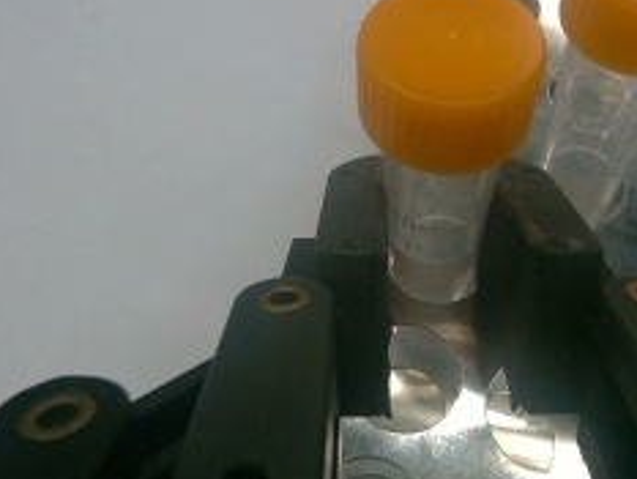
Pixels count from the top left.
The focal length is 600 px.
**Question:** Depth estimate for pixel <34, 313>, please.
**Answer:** I'd say 19.5 cm.

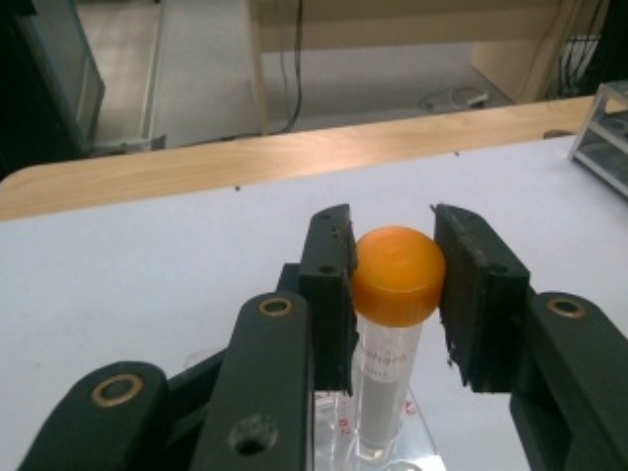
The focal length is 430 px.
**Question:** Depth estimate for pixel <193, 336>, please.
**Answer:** I'd say 25.3 cm.

